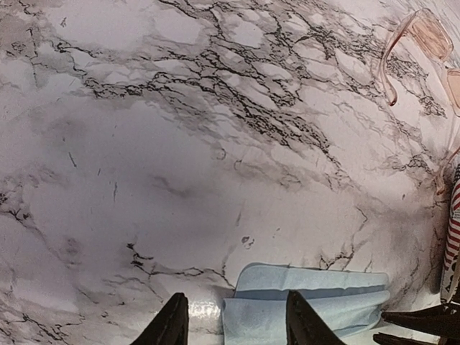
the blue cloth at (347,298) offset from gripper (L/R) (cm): 7.9 right
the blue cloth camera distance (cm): 14.5
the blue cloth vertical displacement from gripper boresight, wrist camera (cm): 5.2 down
